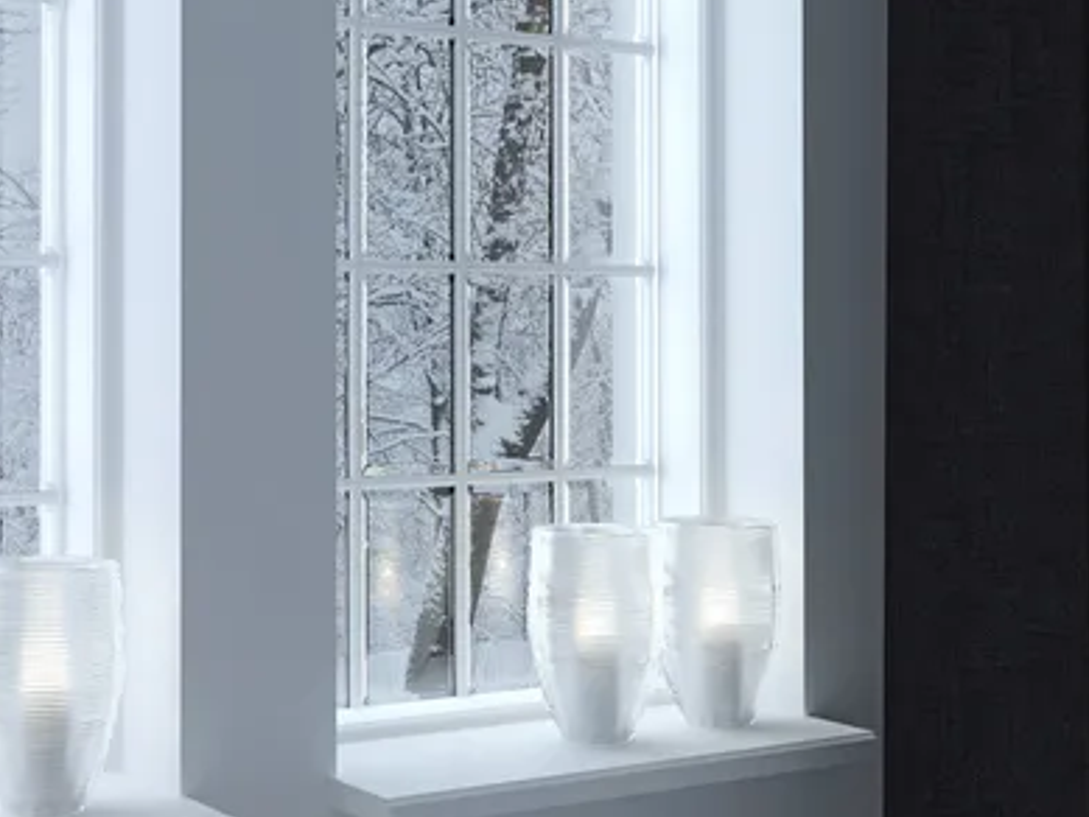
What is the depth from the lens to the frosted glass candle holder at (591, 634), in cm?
250.0
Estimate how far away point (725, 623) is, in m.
2.600
